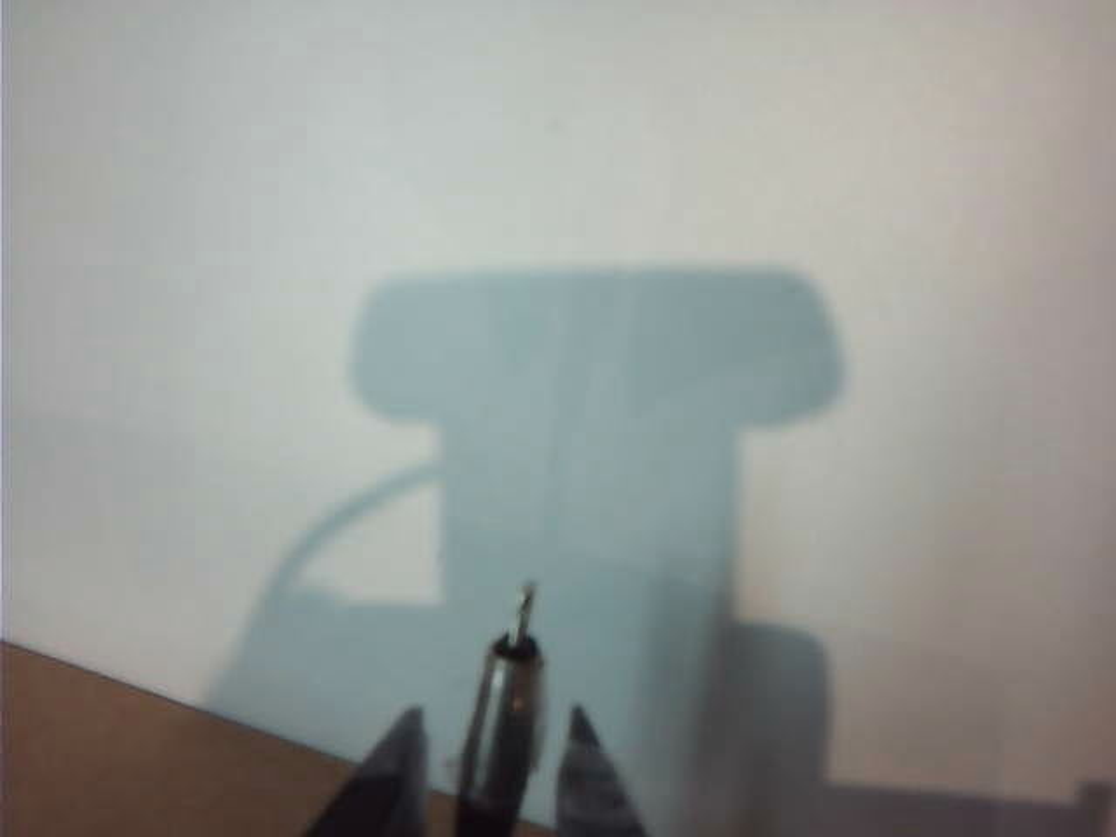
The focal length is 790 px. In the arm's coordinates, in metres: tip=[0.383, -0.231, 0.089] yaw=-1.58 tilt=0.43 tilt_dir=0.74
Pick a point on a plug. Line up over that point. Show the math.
Plug: at (504, 696)
Where the gripper would land: (495, 737)
Offset right in the image ≈ 0.002 m
Offset up in the image ≈ 0.006 m
Image right, in the arm's axes = (cos(yaw), sin(yaw)) = (cos(-1.58), sin(-1.58)) = (-0.009, -1.000)
Image up, in the arm's axes = (-sin(yaw), cos(yaw)) = (1.000, -0.009)
Move = offset right * image right + offset up * image up = 0.002 * (-0.009, -1.000) + 0.006 * (1.000, -0.009) = (0.006, -0.002) m
Target = tip + move = (0.383, -0.231) + (0.006, -0.002) = (0.389, -0.233) m
Distance to move = sqrt(0.006^2 + (-0.002)^2) = 0.006 m
Lined up before the move (within 0.02 m)? 0.006 < 0.02, so yes
